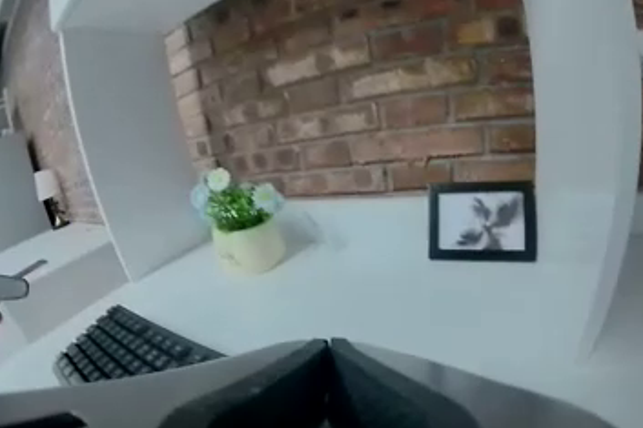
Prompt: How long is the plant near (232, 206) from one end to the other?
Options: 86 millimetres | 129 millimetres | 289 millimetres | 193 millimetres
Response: 129 millimetres

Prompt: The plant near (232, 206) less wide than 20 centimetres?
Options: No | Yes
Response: Yes

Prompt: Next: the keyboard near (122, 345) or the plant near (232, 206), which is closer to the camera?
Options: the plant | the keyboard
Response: the keyboard

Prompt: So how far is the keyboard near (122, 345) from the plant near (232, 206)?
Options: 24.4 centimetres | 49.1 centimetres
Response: 24.4 centimetres

